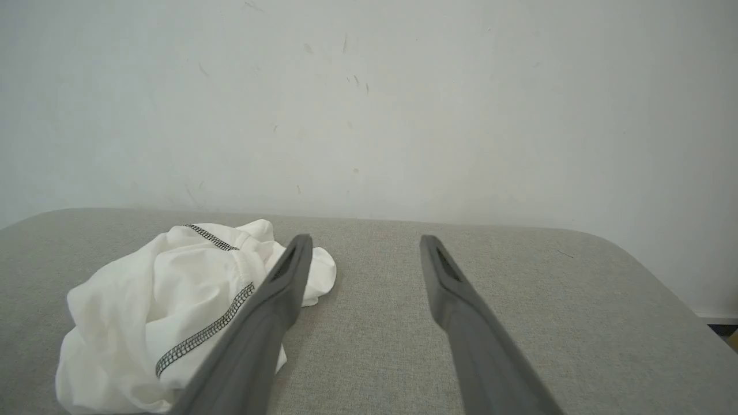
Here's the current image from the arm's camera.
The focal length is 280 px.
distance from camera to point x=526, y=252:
15.5 inches
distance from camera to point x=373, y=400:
8.3 inches
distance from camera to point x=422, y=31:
17.1 inches
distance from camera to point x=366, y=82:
19.0 inches
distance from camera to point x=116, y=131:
23.4 inches
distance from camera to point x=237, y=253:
9.3 inches
